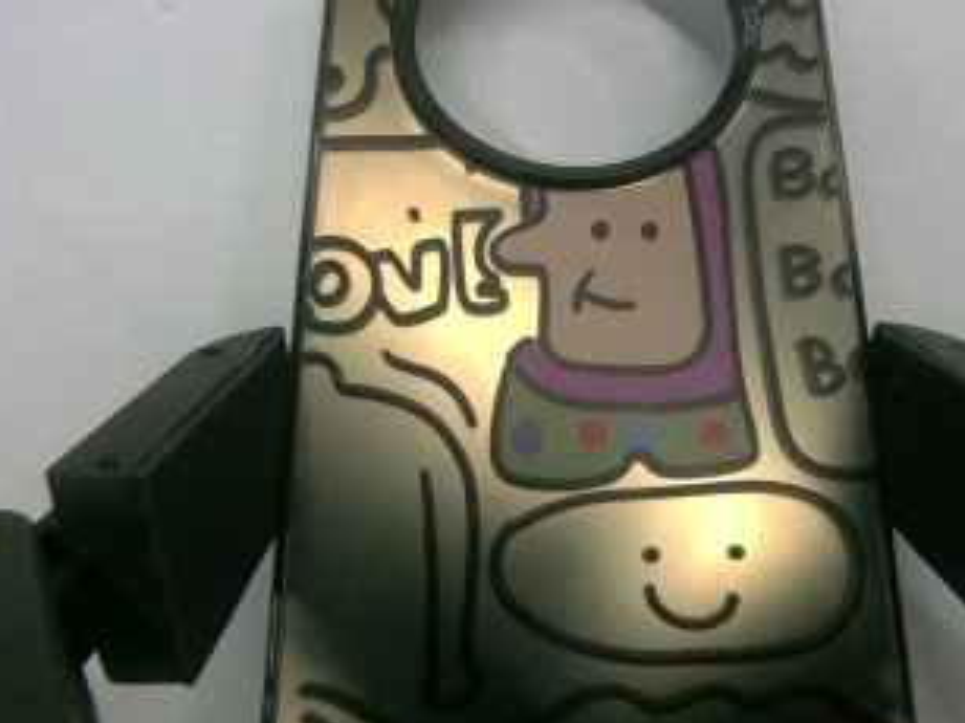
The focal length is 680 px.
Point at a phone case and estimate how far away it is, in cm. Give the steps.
Position in the image: (586, 567)
Endpoints: (300, 377), (862, 377)
Apparent size = 862 - 300 = 562 px
Real size ~ 6.9 cm
Depth = focal length * real size / apparent size = 680 * 6.9 / 562 = 8.3 cm
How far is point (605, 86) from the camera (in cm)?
11.2
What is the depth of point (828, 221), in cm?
9.5
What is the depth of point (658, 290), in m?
0.09
